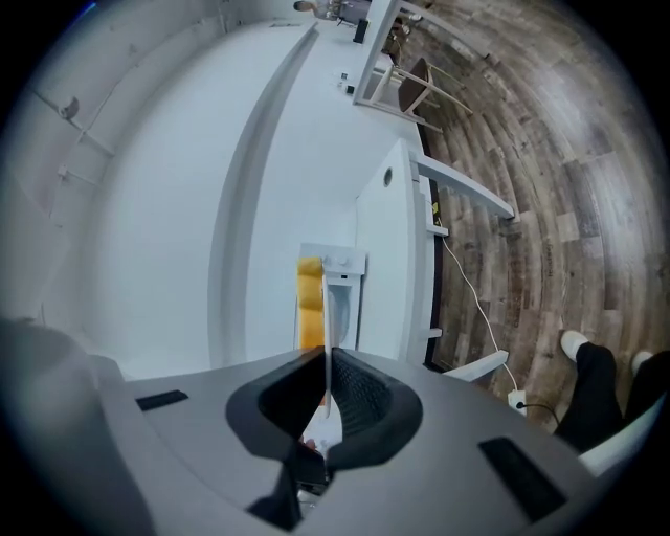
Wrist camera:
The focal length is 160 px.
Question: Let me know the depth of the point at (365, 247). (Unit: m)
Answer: Roughly 0.620 m.

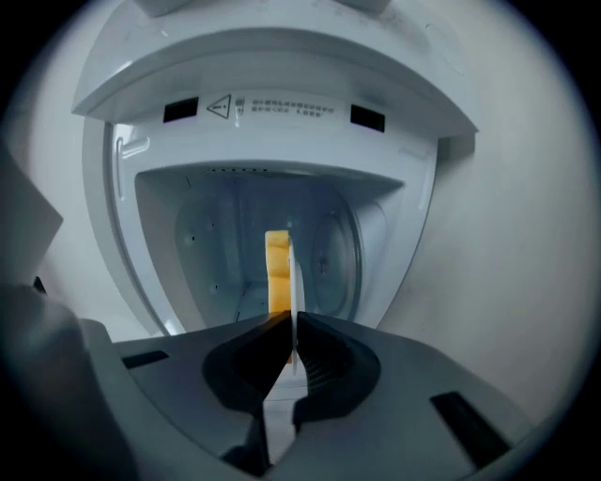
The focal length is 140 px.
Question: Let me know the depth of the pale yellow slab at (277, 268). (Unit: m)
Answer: Roughly 0.120 m.

